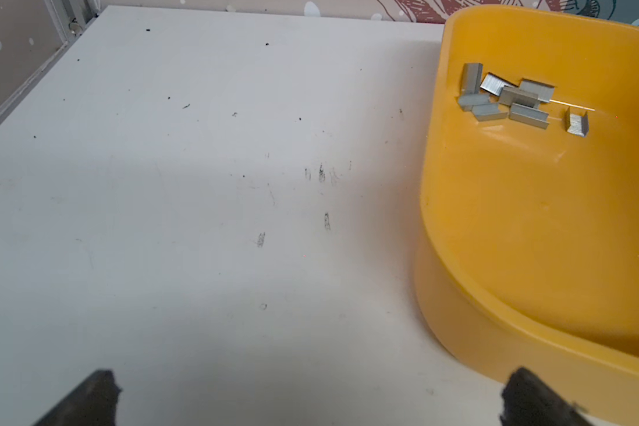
Q1. From the camera's perspective, if the gripper moves sideways to knock the staples @ column 517, row 98 aside, is the gripper side farthest from the staples @ column 517, row 98 its right or left?
A1. left

Q2. If the left half of the photo were blacked out, could you still see the part of the tray @ column 600, row 245?
A2. yes

Q3. With the least rotation, the arm should get the tray @ column 600, row 245 off the edge of the image. Should the camera yaw left or right?
A3. left

